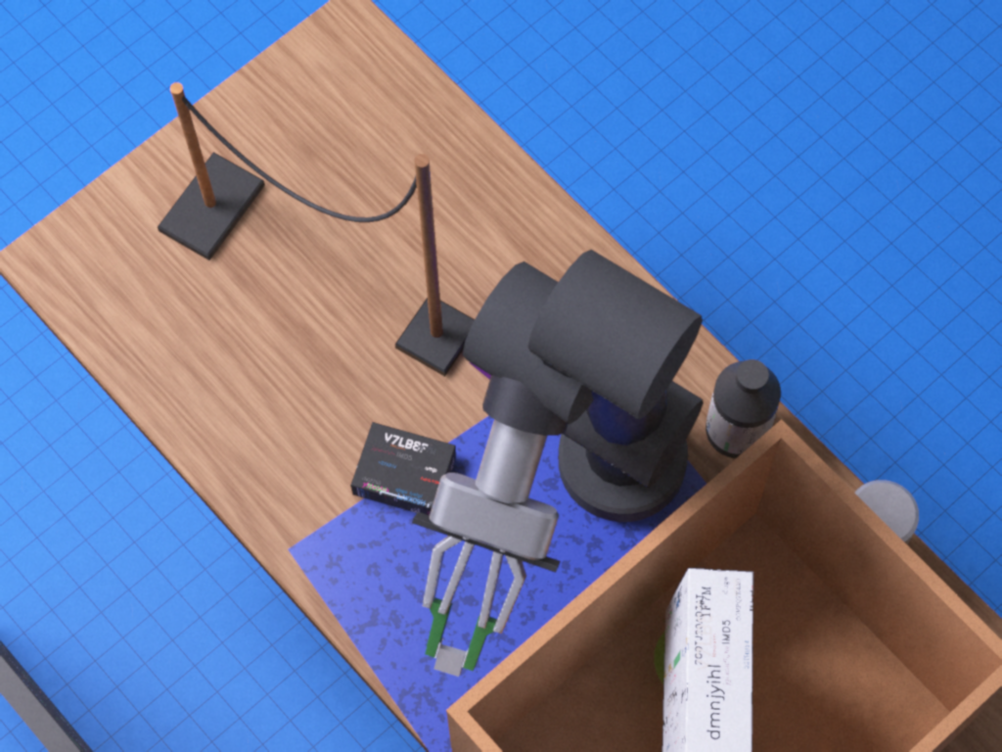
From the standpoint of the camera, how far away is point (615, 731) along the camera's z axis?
203.5 centimetres

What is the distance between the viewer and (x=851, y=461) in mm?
3024

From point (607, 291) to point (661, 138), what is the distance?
5.106 ft

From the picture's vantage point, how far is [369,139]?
2.28 meters

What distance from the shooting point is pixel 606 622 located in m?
1.98

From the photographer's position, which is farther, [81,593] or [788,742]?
[81,593]

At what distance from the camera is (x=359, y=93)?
7.539 feet

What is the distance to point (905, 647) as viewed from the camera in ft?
6.63

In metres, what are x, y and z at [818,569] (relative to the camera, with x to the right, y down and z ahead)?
(0.309, 0.188, 2.075)

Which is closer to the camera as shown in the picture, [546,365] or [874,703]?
[546,365]

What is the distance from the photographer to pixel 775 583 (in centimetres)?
208.9

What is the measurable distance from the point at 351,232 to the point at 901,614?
0.70 m

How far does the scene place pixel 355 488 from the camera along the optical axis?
2103mm

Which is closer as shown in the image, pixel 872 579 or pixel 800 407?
pixel 872 579

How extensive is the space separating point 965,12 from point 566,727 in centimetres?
167.9

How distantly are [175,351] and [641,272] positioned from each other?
1.601 feet

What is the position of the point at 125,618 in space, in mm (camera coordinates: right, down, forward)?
(-519, 335, 2946)
